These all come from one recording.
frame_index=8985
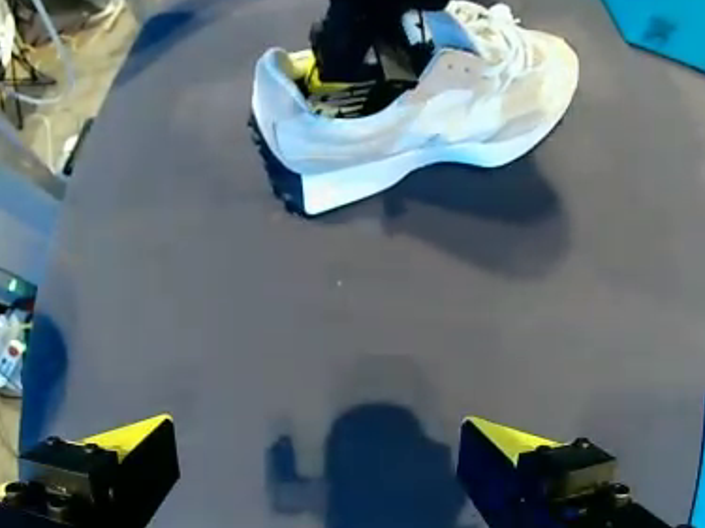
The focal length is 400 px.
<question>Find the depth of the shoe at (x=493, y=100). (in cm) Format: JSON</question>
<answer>{"estimate_cm": 25.2}</answer>
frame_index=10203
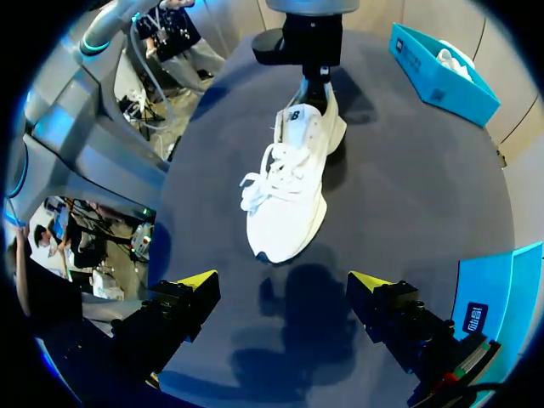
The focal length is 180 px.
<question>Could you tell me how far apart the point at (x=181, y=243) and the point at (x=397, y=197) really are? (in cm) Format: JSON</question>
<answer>{"estimate_cm": 40.8}</answer>
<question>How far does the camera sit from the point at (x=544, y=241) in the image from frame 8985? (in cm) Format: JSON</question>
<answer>{"estimate_cm": 28.4}</answer>
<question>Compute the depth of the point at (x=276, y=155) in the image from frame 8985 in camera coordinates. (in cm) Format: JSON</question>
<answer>{"estimate_cm": 25.1}</answer>
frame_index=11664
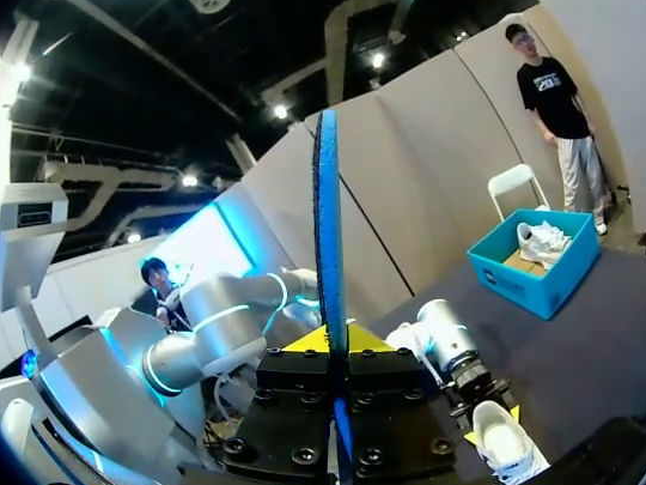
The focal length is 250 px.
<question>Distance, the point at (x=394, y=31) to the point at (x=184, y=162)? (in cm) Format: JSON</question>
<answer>{"estimate_cm": 545.1}</answer>
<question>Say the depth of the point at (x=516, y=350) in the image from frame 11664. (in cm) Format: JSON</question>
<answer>{"estimate_cm": 44.3}</answer>
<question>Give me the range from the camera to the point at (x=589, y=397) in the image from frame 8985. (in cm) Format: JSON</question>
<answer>{"estimate_cm": 24.4}</answer>
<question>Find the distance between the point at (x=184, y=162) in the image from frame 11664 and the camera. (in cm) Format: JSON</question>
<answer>{"estimate_cm": 504.4}</answer>
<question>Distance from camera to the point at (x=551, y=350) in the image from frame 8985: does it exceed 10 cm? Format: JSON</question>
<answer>{"estimate": true}</answer>
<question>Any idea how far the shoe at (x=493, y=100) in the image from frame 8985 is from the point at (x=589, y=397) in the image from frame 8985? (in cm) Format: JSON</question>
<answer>{"estimate_cm": 22.5}</answer>
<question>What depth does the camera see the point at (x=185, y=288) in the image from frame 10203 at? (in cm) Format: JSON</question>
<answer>{"estimate_cm": 7.5}</answer>
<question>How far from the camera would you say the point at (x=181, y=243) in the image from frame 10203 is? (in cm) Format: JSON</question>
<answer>{"estimate_cm": 30.7}</answer>
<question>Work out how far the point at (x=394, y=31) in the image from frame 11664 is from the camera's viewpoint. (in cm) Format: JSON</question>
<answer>{"estimate_cm": 367.9}</answer>
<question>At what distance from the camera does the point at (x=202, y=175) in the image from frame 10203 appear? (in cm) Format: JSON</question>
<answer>{"estimate_cm": 34.1}</answer>
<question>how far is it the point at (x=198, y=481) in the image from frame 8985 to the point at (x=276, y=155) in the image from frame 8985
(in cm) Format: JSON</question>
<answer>{"estimate_cm": 24.5}</answer>
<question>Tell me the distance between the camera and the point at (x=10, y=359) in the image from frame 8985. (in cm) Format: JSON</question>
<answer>{"estimate_cm": 70.3}</answer>
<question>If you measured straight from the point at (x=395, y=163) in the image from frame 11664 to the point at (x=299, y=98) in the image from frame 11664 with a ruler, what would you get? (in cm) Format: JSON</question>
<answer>{"estimate_cm": 415.3}</answer>
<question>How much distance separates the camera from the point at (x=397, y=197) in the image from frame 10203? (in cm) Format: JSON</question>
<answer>{"estimate_cm": 26.2}</answer>
